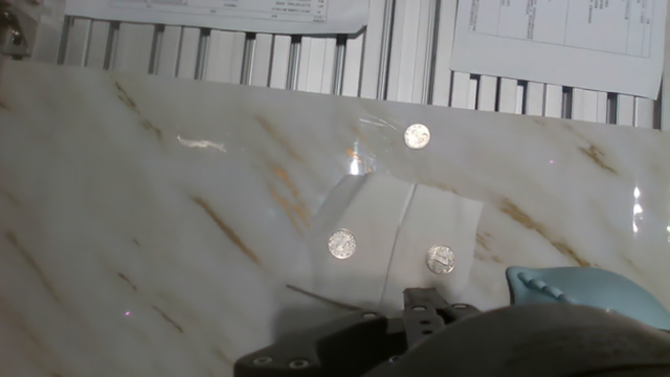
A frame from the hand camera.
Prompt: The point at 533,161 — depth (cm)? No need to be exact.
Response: 46 cm

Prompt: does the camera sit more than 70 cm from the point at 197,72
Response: no

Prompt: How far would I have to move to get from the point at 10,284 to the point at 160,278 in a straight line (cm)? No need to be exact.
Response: 14 cm

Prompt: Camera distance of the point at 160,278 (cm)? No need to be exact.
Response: 45 cm

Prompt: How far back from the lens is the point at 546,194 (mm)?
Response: 458 mm

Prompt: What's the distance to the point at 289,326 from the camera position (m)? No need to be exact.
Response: 0.44 m

